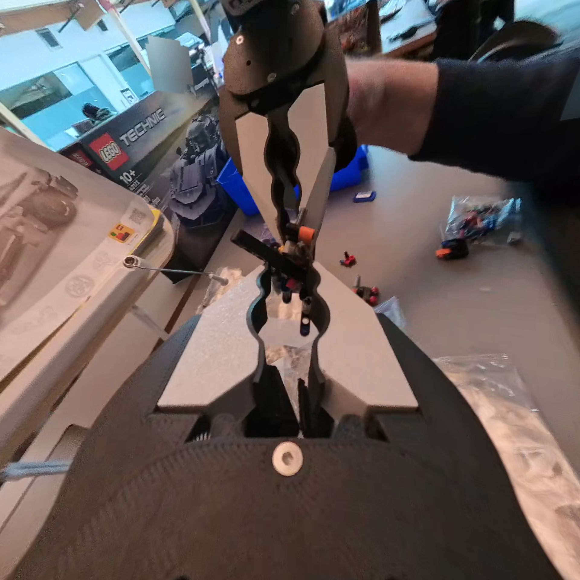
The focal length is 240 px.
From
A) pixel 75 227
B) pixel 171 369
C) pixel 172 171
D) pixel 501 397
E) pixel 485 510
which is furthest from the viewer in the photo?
pixel 172 171

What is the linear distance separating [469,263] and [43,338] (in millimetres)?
403

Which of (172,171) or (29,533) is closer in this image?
(29,533)

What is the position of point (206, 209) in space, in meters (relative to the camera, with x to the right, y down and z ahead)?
(-0.181, -0.173, 0.525)

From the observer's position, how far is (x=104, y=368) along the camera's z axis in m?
0.429

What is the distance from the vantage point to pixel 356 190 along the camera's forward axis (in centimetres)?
46.3

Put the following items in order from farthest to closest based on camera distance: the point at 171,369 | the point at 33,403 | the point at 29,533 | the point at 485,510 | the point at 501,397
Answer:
1. the point at 29,533
2. the point at 501,397
3. the point at 33,403
4. the point at 171,369
5. the point at 485,510

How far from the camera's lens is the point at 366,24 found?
3.764ft

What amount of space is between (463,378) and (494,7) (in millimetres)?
2108

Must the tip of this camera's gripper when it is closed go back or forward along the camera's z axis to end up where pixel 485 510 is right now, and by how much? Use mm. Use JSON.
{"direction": "back", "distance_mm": 106}

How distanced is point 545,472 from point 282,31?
1.081 ft

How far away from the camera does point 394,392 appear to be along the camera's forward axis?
66 millimetres

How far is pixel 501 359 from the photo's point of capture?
0.213 meters

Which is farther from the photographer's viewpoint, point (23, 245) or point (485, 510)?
point (23, 245)

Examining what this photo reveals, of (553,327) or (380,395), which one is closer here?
(380,395)

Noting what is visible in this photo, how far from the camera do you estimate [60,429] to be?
0.380 m

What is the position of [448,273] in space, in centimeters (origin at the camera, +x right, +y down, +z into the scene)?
(18.4, -1.9, 28.2)

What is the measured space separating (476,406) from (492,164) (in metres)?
0.233

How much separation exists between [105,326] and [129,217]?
104mm

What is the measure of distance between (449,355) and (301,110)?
0.786ft

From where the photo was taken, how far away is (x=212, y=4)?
171.08 inches

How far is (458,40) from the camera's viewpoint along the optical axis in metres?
1.272

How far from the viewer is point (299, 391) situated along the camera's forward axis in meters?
0.241

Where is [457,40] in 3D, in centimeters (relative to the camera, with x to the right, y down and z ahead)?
(87.3, -130.5, 127.0)

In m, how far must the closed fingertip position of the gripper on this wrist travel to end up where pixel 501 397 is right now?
0.202

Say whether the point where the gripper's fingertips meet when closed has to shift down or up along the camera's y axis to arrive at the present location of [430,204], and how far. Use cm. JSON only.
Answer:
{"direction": "up", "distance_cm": 11.2}

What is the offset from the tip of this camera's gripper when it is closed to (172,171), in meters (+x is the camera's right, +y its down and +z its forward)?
(-0.218, -0.205, 0.300)
